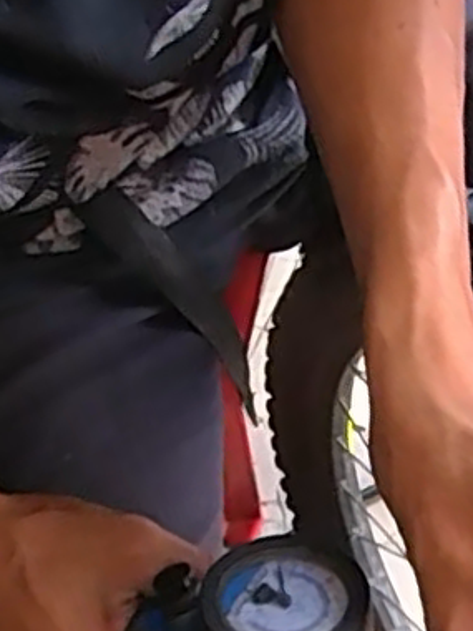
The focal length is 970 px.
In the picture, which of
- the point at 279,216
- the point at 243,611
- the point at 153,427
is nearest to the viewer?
the point at 243,611

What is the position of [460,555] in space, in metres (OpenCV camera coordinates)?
(0.073, 0.078, 0.309)

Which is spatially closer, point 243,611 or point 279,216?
point 243,611

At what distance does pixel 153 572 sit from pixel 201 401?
163 millimetres

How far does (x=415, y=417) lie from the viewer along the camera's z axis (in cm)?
32.0

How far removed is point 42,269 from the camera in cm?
49.9

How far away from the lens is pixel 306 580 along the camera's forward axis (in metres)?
0.362

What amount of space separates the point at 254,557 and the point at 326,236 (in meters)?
0.309

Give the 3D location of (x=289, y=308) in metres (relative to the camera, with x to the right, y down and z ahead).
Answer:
(0.039, -0.005, 0.694)

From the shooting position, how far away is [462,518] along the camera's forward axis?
0.308m

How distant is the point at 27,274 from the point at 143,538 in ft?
0.545

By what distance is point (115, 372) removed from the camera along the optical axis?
0.494m

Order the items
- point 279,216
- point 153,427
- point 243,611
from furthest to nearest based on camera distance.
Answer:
point 279,216
point 153,427
point 243,611

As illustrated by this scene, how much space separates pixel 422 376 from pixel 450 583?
0.068 m

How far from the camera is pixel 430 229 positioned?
34.4cm

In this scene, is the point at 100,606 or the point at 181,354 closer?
the point at 100,606

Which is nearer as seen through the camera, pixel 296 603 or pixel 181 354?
pixel 296 603

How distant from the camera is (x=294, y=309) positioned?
0.695 m

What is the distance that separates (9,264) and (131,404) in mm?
92

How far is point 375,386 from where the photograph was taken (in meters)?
0.336

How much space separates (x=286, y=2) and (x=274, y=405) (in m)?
0.457

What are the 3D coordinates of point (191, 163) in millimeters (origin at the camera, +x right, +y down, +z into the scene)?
(-21, -74, 477)

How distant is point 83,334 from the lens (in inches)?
19.65
